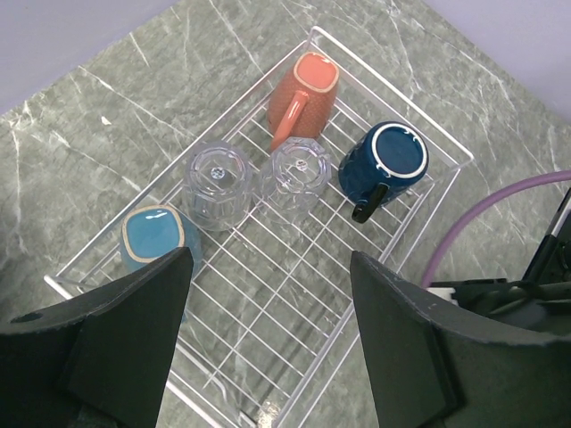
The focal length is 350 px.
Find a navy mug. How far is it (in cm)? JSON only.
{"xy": [387, 160], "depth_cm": 39.9}
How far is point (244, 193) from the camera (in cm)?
35.4
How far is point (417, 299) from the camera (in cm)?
9.2
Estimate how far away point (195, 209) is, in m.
0.374
